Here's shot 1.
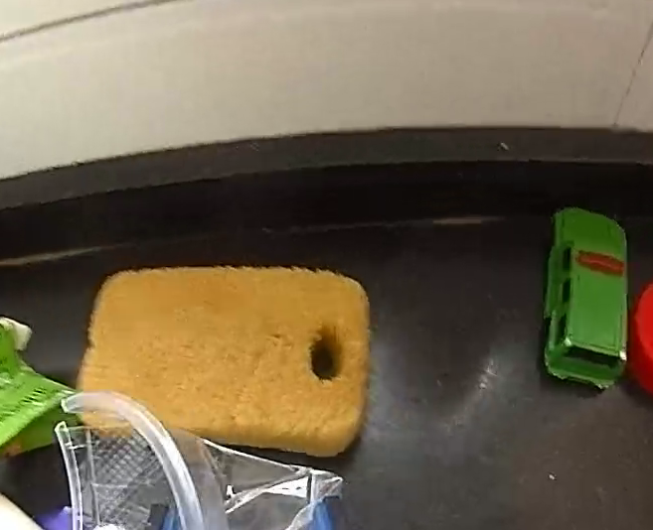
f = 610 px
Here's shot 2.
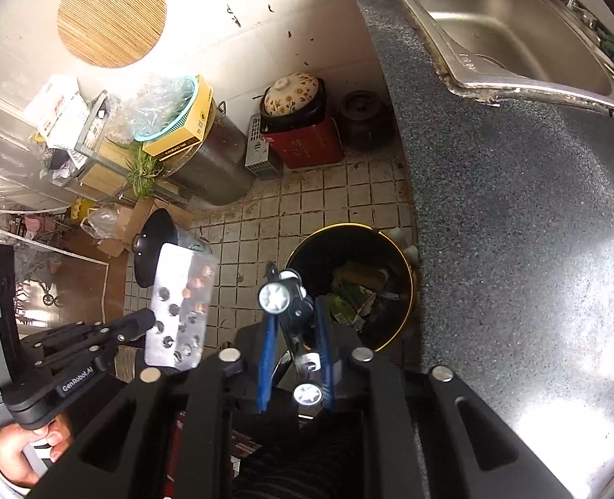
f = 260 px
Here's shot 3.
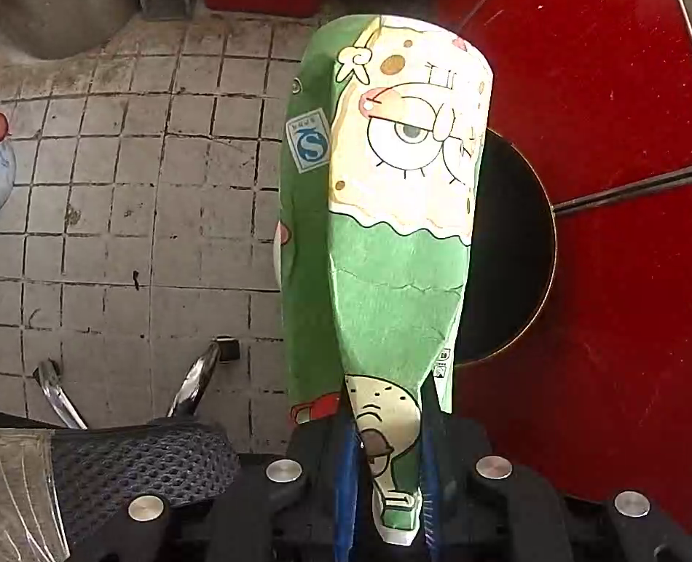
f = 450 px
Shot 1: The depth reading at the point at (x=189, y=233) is 25.2 cm.
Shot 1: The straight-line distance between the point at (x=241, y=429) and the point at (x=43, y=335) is 10.2 cm.
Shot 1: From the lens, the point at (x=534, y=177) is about 26.8 cm away.
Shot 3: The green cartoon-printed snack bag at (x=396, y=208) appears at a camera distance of 10.0 cm.
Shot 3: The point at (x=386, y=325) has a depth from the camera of 10.0 cm.
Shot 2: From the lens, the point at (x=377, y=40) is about 22.2 cm away.
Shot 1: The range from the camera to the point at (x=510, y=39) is 23.3 cm.
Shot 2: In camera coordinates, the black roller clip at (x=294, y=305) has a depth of 11.1 cm.
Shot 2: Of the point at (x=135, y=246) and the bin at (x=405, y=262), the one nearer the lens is the bin at (x=405, y=262).
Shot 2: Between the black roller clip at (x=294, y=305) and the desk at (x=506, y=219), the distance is 16.3 cm.
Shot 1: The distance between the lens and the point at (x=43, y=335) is 22.9 cm.
